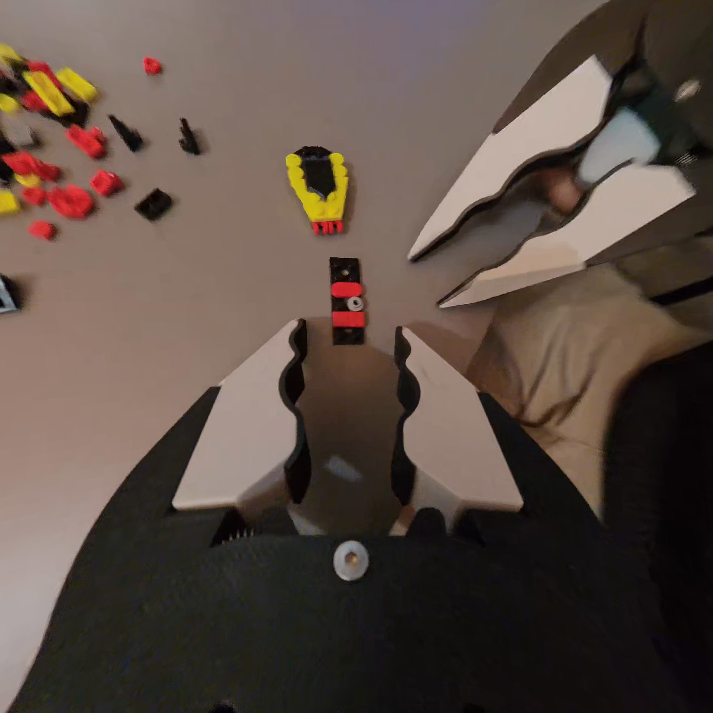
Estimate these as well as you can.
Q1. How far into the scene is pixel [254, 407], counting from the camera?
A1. roughly 86 mm

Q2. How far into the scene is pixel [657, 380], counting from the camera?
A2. roughly 203 mm

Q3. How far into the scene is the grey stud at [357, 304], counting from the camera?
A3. roughly 157 mm

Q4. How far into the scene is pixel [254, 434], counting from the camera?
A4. roughly 78 mm

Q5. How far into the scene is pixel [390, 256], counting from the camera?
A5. roughly 172 mm

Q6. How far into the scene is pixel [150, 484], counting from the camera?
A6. roughly 66 mm

